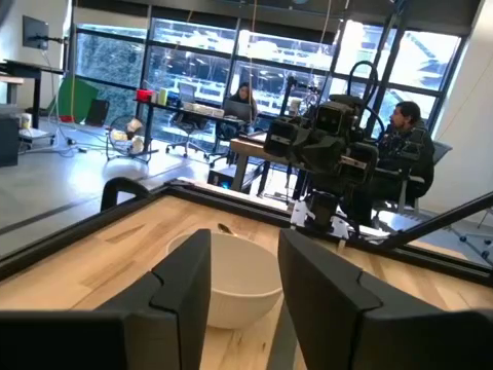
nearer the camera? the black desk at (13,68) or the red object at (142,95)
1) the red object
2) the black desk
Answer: 2
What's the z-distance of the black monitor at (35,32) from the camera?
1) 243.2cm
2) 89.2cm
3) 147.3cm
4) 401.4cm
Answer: 4
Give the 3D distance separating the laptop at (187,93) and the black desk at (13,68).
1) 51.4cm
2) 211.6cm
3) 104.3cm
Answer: 2
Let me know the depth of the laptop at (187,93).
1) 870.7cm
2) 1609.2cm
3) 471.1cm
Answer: 3
